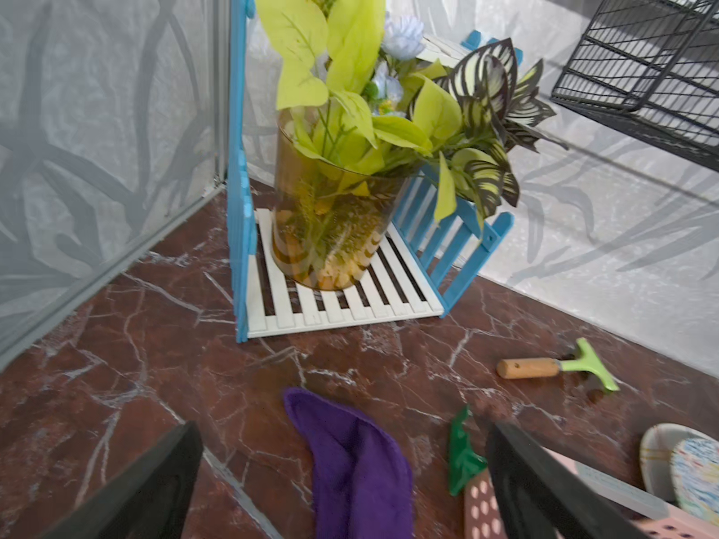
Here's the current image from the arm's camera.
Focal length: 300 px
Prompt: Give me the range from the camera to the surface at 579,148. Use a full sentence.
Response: The surface at 579,148 appears at a camera distance of 17.8 inches.

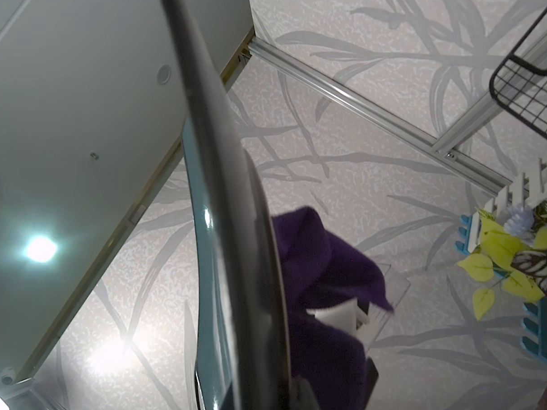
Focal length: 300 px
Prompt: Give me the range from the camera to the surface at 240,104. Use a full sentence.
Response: The surface at 240,104 appears at a camera distance of 33.2 inches.

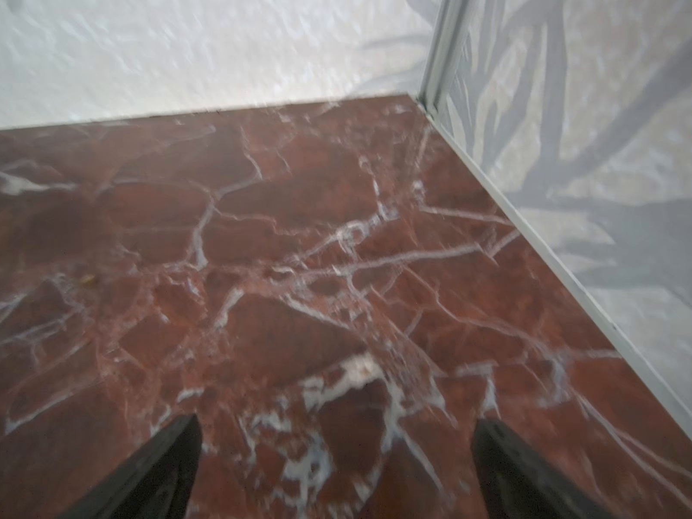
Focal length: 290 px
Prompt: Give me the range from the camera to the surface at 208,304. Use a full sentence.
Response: The surface at 208,304 appears at a camera distance of 7.8 inches.

